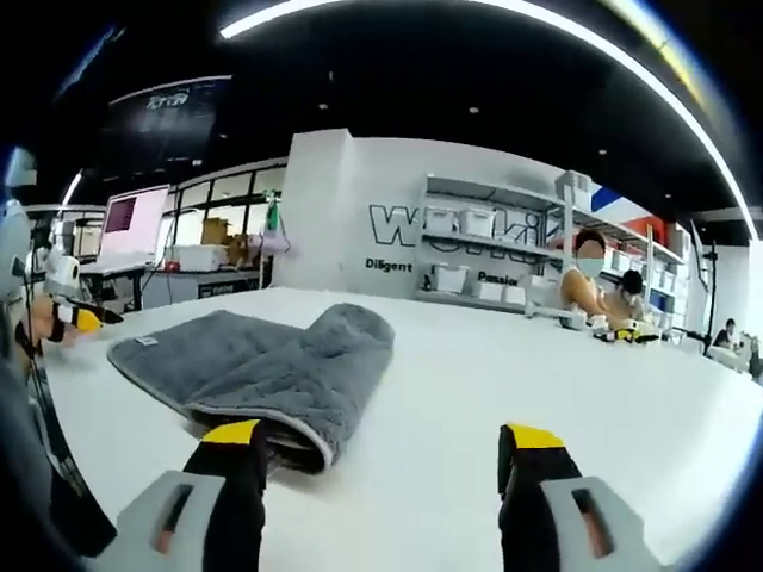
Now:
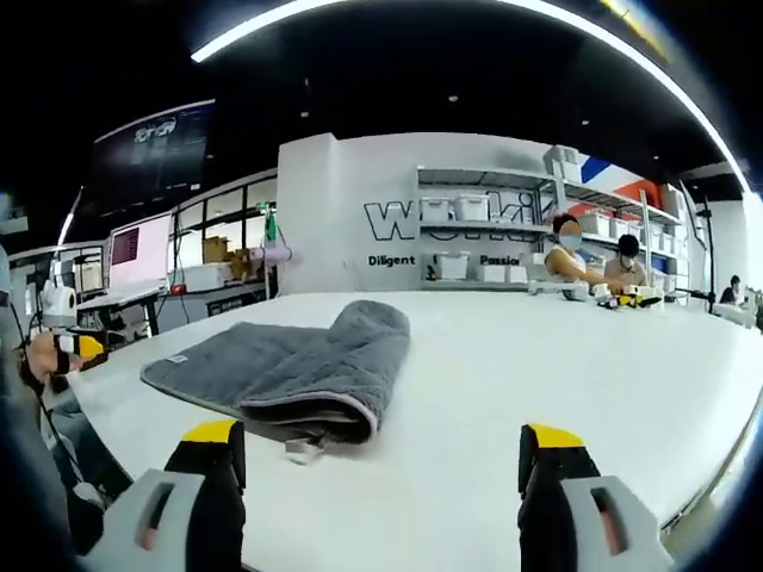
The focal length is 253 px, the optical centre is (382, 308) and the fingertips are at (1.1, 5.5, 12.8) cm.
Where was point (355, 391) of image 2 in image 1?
[310, 416]
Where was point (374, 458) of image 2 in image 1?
[329, 492]
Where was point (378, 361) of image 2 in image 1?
[349, 378]
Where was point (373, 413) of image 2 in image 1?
[328, 445]
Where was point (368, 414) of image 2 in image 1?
[322, 445]
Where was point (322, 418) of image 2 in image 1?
[271, 440]
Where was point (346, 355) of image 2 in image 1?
[315, 366]
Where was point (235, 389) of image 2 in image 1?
[193, 385]
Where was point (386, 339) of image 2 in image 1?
[365, 351]
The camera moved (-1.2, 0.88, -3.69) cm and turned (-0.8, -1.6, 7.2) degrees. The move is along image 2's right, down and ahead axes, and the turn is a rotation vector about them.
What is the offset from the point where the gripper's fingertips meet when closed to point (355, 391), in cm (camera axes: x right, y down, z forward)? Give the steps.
Same point in image 1: (310, 416)
Lens distortion: too large to triangulate
Depth by eye: about 18.6 cm
Right of the camera: about -2.1 cm
Down from the camera: about 6.4 cm
From the fingertips = (right, down, depth) - fingertips = (-2.1, 6.4, 18.6) - (1.1, 5.5, 12.8) = (-3.2, 0.9, 5.8) cm
Between the fingers? no
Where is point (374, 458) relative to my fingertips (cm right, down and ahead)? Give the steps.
Same point in image 1: (329, 492)
Lens distortion: too large to triangulate
Depth by eye: about 17.1 cm
Right of the camera: about -0.6 cm
Down from the camera: about 11.7 cm
From the fingertips = (right, down, depth) - fingertips = (-0.6, 11.7, 17.1) - (1.1, 5.5, 12.8) = (-1.7, 6.2, 4.3) cm
Between the fingers? no
